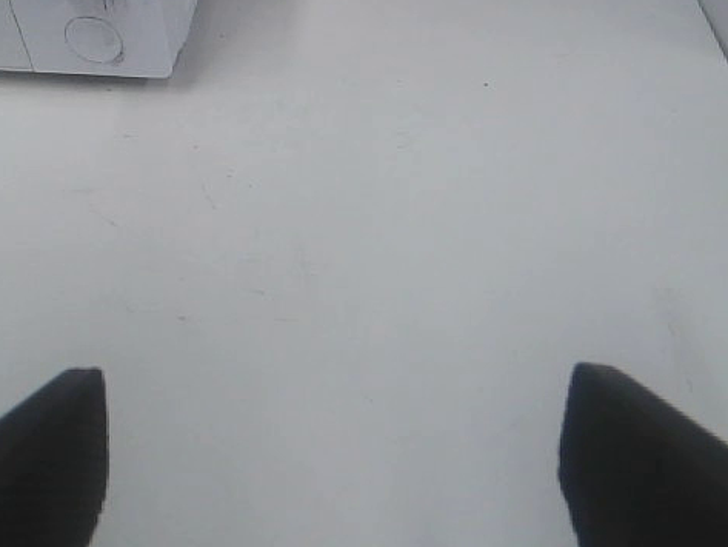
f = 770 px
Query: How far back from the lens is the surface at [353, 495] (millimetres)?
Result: That's 356 mm.
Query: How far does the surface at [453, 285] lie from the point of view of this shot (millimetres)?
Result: Roughly 430 mm from the viewpoint.
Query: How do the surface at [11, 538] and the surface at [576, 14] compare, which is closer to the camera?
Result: The surface at [11, 538] is closer.
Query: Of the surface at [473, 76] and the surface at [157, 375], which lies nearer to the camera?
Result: Going with the surface at [157, 375].
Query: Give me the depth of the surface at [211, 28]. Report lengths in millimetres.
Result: About 567 mm from the camera.
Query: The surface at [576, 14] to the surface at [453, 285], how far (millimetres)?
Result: About 293 mm, straight-line.
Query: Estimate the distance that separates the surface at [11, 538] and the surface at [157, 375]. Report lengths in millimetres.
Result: About 308 mm, straight-line.
